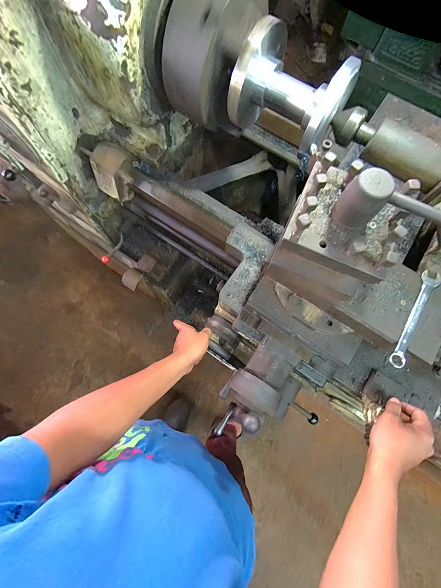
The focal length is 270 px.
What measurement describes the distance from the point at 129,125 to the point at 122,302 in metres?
0.930

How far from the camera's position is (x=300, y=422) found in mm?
1353

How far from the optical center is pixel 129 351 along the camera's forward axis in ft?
4.798

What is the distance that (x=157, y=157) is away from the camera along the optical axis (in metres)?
0.701

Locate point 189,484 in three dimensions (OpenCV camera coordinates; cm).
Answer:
(-4.7, 28.7, 41.1)

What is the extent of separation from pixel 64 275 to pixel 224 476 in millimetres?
1359

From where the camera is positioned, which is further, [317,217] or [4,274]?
[4,274]

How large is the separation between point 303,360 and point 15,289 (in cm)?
161.7

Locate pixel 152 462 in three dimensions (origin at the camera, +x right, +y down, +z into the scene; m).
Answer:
(-0.107, 0.265, 0.430)

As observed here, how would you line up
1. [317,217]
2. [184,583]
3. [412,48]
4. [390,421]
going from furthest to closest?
1. [412,48]
2. [390,421]
3. [317,217]
4. [184,583]

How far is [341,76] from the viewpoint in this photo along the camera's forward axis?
408 millimetres

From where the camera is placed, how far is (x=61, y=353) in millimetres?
1441

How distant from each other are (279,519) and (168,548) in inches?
49.73

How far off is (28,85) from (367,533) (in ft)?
3.026

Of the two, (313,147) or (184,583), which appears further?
(313,147)

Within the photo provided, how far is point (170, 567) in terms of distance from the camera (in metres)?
0.261

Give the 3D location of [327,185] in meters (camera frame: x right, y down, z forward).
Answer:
(0.151, -0.153, 0.382)

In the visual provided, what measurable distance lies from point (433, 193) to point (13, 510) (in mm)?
697

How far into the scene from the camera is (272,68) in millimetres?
470

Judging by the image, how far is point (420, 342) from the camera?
17.17 inches

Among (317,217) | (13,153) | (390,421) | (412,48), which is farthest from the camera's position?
(412,48)

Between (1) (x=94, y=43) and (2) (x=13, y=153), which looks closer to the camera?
(1) (x=94, y=43)

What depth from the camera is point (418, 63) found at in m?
1.367
